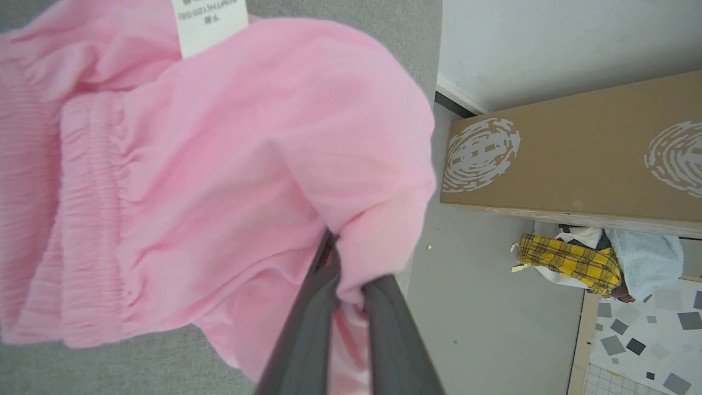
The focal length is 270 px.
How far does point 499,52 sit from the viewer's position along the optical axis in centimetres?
52.8

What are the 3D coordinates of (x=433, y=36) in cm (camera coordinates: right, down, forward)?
(7.4, -14.1, 23.3)

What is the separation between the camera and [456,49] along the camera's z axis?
0.536 m

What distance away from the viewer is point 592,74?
0.524 metres

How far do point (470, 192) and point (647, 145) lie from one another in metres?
0.326

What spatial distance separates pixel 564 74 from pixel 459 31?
256 millimetres

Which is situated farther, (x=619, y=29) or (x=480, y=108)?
(x=480, y=108)

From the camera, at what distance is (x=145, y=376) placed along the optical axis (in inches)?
5.02

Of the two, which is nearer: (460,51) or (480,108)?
(460,51)

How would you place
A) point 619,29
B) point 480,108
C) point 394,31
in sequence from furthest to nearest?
point 480,108 > point 619,29 > point 394,31

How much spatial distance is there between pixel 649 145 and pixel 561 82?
0.234 meters

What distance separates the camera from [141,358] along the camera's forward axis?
12.7 cm

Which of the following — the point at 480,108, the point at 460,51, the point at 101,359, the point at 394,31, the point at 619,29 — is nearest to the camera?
the point at 101,359

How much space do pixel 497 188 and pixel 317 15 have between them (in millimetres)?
596

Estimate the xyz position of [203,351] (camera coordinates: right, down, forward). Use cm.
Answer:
(-7.7, 8.2, 14.1)

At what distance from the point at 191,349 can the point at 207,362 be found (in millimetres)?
12

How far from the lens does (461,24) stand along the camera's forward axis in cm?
47.2

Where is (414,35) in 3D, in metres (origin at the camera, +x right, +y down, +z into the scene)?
(0.054, -0.132, 0.219)

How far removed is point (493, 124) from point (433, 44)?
0.521 metres

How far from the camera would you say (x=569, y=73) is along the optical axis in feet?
1.763

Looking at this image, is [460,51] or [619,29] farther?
[460,51]

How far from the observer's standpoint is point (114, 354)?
0.121 m

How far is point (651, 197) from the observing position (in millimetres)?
402
